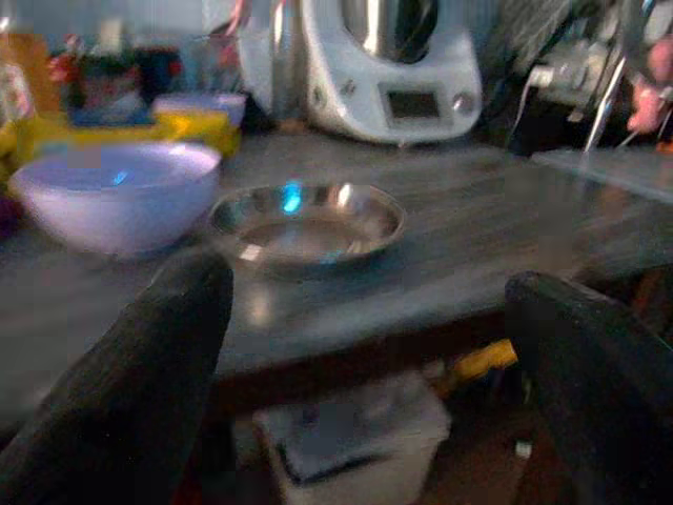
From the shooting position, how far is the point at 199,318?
3.13 inches

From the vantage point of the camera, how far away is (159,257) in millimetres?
319

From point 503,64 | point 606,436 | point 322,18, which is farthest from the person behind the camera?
point 503,64

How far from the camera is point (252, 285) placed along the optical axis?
0.965ft

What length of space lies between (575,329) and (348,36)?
70.6 centimetres

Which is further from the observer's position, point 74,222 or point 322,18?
point 322,18

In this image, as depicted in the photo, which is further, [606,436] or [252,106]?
[252,106]

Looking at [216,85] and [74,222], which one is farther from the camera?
[216,85]

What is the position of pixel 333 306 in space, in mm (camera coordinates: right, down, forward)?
(-6, 36, 279)

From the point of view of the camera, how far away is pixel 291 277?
0.968ft

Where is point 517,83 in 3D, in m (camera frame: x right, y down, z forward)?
(0.358, -0.348, 0.869)

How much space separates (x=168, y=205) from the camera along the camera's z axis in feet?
0.942

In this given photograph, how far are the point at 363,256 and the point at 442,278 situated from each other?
0.069 metres

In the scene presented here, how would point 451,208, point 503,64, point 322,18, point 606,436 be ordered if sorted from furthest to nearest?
point 503,64, point 322,18, point 451,208, point 606,436

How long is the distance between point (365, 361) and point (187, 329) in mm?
213

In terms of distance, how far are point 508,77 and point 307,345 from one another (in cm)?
84.4

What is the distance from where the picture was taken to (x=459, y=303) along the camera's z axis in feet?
0.954

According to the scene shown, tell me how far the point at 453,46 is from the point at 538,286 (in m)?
0.748

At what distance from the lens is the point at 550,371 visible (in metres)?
0.081

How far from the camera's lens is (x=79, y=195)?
265mm

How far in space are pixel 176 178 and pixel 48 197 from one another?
0.117m

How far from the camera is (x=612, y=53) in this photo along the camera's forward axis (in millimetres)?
726

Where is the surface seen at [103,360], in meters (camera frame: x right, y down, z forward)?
(-0.035, 0.016, 0.061)
